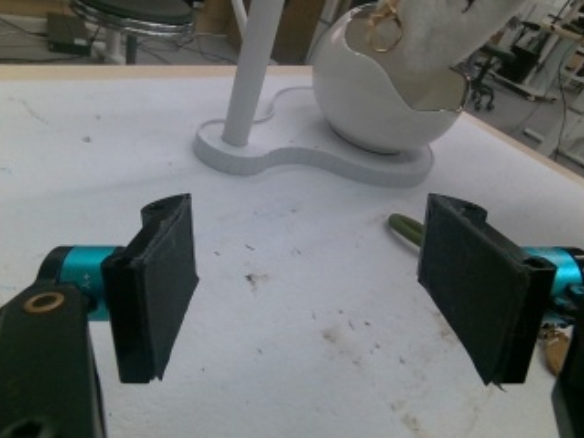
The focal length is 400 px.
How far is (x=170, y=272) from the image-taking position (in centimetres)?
8.6

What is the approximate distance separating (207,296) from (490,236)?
0.146 m

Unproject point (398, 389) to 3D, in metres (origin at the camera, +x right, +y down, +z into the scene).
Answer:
(0.051, 0.081, 0.190)

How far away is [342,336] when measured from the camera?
0.671 ft

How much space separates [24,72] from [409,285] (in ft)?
1.116

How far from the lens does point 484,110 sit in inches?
124.68

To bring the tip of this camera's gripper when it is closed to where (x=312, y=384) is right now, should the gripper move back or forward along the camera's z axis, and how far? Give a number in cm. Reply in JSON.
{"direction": "forward", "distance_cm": 6.4}

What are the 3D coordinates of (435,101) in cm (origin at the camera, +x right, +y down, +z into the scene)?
(12.0, -9.9, 33.9)

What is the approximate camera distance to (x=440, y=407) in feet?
0.623

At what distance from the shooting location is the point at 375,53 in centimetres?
31.6

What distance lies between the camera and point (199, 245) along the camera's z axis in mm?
223

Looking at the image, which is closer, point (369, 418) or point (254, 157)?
point (369, 418)

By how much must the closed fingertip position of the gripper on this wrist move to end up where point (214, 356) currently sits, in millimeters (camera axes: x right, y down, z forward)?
(-39, 53, 59)

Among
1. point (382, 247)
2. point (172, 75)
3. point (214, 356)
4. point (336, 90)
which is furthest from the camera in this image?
point (172, 75)

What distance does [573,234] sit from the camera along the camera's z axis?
0.391 m

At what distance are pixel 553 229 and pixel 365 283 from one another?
0.253 metres

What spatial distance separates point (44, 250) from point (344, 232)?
18.0cm

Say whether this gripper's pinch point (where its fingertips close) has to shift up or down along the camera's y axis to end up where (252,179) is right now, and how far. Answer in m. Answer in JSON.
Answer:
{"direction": "up", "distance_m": 0.036}

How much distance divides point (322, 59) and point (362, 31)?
0.132 ft

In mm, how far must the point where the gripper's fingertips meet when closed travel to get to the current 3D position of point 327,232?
157

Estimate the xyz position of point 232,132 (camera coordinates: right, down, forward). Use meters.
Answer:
(-0.044, -0.064, 0.290)

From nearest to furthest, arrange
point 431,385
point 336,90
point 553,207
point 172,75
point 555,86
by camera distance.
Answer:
point 431,385, point 336,90, point 172,75, point 553,207, point 555,86

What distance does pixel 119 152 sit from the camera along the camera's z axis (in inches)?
10.54

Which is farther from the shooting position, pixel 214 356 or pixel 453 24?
pixel 453 24

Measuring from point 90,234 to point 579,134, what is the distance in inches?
127.71

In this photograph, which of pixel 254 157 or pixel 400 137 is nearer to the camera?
pixel 254 157

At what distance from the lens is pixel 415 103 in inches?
13.11
